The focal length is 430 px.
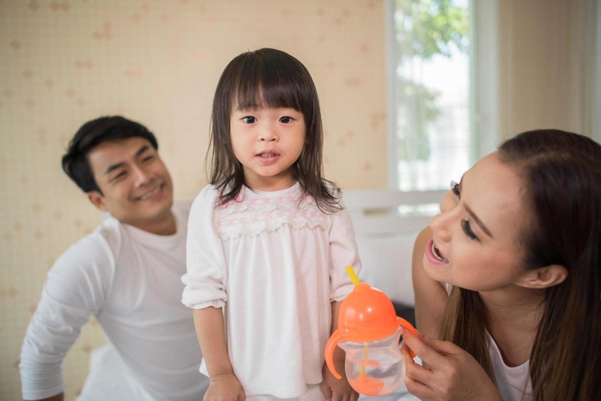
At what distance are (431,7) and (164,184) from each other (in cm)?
208

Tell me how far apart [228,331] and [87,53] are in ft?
5.93

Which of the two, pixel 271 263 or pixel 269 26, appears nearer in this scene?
pixel 271 263

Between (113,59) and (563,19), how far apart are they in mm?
2710

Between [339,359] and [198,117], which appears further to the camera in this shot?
[198,117]

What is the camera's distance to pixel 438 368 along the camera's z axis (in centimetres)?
77

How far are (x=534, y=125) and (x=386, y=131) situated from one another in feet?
3.53

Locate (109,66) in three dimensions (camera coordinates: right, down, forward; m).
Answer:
(-0.94, -0.66, 2.10)

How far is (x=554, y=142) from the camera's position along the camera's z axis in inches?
29.1

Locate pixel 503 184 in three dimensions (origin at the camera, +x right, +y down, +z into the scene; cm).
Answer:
(35, -3, 74)

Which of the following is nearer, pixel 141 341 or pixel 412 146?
pixel 141 341

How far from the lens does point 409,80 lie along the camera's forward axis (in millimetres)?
2570

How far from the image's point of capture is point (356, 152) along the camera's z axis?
96.5 inches

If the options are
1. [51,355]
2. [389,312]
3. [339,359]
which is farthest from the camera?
[51,355]

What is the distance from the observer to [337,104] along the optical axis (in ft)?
7.80

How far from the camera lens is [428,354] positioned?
765mm

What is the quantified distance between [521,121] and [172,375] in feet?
8.37

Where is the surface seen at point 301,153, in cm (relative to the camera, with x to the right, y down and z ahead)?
(0, -10, 89)

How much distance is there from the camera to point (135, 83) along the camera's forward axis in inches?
83.7

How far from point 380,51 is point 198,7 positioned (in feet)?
3.33

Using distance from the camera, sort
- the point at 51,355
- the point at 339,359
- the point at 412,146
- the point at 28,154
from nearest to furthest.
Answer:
1. the point at 339,359
2. the point at 51,355
3. the point at 28,154
4. the point at 412,146

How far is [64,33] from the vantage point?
2.04 metres

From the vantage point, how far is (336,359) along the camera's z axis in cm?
84
